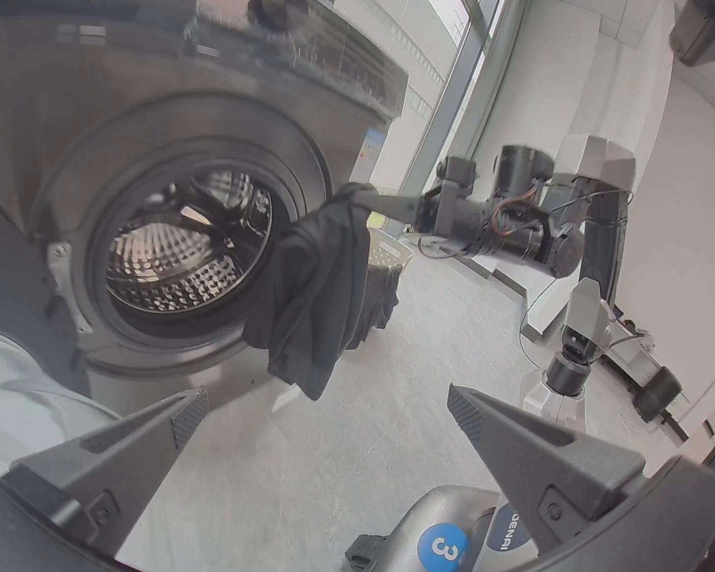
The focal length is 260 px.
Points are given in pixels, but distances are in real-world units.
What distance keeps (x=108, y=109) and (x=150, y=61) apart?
5.5 cm

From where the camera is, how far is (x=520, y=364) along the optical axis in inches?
56.57

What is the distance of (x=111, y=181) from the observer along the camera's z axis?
0.16 metres

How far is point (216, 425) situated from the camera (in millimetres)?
550

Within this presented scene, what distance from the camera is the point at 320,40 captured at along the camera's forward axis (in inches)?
8.55

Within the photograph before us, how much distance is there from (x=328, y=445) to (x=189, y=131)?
0.76 metres

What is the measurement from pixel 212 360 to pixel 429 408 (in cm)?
78.0

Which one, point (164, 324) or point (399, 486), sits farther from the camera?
point (399, 486)

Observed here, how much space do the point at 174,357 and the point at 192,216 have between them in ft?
1.17

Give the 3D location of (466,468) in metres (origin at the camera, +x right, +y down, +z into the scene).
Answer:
(0.377, 0.611, 0.742)

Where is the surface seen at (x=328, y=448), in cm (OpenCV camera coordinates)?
(-6.6, 44.8, 64.0)

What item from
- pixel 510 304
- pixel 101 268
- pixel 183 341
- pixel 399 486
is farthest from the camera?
pixel 510 304

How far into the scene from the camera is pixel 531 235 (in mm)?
262

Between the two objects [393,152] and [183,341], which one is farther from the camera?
[393,152]

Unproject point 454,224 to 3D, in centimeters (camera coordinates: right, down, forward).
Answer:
(9.4, -5.8, 23.7)

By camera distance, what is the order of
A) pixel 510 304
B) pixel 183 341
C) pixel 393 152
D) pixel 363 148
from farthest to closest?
1. pixel 510 304
2. pixel 393 152
3. pixel 363 148
4. pixel 183 341

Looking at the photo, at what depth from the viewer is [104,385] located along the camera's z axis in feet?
0.85

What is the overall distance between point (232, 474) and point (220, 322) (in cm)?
38.1

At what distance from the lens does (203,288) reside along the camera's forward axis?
475mm

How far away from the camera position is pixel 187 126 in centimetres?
18.6

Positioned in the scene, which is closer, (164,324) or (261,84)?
(261,84)

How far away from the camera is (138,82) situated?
123mm

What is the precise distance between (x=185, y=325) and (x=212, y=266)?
195 mm
